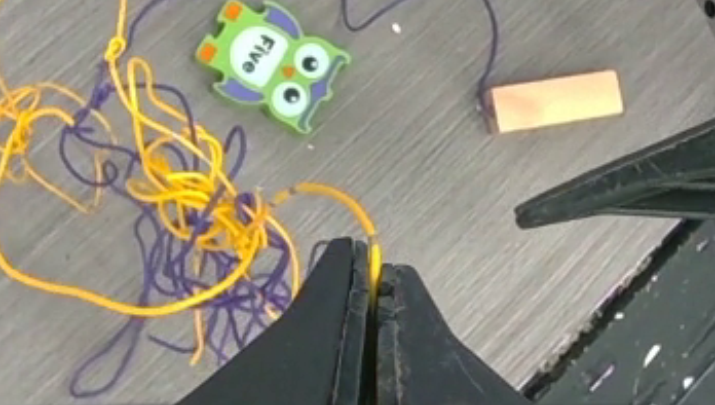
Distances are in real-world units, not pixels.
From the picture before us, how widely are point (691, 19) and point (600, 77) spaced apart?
0.080 m

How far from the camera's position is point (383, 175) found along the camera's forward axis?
47.6 centimetres

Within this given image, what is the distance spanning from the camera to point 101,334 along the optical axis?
0.446 metres

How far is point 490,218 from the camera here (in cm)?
48.7

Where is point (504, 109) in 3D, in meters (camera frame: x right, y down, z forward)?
(0.080, -0.050, 0.476)

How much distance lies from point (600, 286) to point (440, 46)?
162mm

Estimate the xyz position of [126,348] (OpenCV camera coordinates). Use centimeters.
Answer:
(-11.4, 7.2, 44.8)

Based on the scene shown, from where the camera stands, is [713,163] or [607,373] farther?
[607,373]

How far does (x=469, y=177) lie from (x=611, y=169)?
0.836ft

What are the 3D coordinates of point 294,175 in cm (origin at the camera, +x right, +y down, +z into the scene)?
(-3.2, -1.5, 46.7)

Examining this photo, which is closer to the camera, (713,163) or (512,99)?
(713,163)

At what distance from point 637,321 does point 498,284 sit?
0.278 ft

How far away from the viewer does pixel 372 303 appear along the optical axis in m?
0.115

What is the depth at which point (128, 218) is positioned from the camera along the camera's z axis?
45.1 centimetres

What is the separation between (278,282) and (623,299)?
19.6 centimetres

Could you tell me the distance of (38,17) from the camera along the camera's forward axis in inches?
17.58

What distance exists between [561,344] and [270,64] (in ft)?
0.720

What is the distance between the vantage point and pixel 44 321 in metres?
0.441

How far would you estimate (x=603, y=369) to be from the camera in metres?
0.493

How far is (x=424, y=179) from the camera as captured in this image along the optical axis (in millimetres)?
480
